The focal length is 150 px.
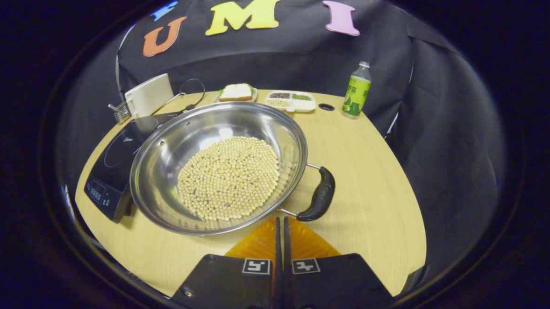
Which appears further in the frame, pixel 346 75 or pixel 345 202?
pixel 346 75

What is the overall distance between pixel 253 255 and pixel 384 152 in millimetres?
369

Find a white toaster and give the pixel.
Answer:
[148, 95]

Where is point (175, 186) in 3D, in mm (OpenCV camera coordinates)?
(-163, 56, 204)

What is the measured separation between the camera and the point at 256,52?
0.556m

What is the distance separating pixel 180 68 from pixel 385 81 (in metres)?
1.106

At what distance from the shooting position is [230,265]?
58mm

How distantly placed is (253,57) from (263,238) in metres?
0.772

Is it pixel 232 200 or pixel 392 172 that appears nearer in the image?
pixel 232 200

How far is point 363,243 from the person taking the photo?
0.152 metres

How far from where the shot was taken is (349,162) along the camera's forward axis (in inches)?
10.90

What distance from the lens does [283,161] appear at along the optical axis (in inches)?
9.00

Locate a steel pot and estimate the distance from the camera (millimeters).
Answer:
(217, 166), 232 millimeters

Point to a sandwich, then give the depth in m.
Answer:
(235,92), 0.480 m

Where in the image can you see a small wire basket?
(119, 112)

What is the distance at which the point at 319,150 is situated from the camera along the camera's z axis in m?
0.301

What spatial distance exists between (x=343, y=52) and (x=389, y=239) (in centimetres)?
81.9

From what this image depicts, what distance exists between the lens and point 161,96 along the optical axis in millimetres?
484

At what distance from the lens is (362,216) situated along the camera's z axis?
18.6cm

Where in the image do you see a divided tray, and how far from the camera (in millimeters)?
(290, 101), 466 millimeters

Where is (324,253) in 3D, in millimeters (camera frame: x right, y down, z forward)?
(32, 74, 76)

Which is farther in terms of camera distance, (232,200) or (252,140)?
(252,140)

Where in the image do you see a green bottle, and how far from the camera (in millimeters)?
[356,89], 348 millimeters
